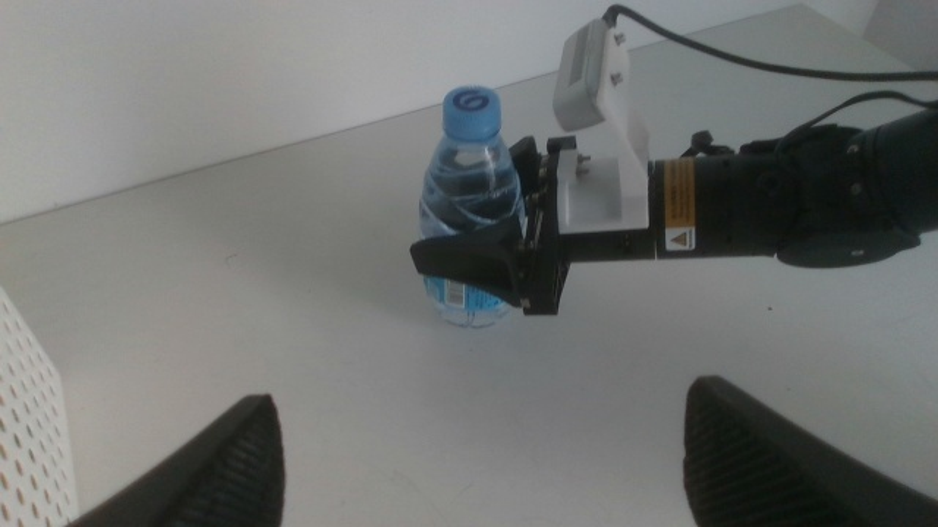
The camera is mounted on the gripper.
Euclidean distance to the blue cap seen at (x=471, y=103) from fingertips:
26.1 centimeters.
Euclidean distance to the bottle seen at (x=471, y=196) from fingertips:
26.0 centimeters.
